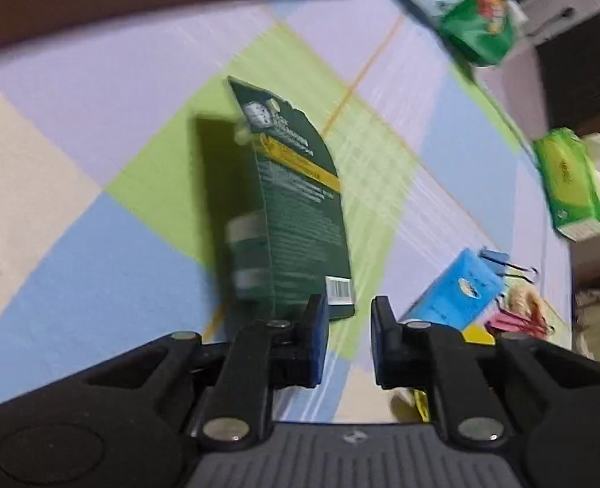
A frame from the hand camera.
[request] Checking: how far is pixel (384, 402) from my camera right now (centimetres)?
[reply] 21.9 centimetres, roughly.
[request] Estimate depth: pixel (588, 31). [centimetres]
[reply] 82.5 centimetres, roughly.
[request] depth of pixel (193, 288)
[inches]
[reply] 6.8 inches or so.
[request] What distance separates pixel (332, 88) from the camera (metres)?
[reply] Around 0.259 metres.
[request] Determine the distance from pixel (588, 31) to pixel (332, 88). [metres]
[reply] That's roughly 1.004 metres.
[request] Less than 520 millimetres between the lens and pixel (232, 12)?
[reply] Yes
